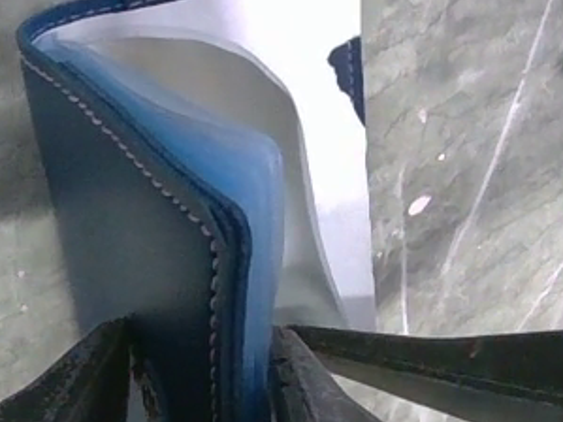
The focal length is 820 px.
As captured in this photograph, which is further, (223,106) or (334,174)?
(334,174)

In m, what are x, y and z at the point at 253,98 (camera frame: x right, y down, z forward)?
(-0.007, -0.026, 0.189)

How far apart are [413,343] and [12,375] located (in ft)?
0.30

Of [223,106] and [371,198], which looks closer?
[223,106]

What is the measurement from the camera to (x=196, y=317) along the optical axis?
0.385 ft

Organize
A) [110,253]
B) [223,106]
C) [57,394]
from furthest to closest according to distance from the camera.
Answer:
[223,106] > [110,253] > [57,394]

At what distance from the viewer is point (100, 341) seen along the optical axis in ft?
0.42

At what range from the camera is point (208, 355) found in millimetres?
118

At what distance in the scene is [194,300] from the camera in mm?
117

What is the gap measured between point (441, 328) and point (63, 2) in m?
0.17

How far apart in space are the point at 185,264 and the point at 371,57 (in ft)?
0.35

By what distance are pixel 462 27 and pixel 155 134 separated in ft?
0.41

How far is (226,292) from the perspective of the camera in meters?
0.11

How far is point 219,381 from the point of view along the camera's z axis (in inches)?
4.63

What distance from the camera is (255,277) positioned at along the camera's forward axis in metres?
0.11

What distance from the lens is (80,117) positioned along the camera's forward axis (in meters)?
0.14

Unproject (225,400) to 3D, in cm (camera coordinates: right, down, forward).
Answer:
(-0.8, 2.8, 11.9)
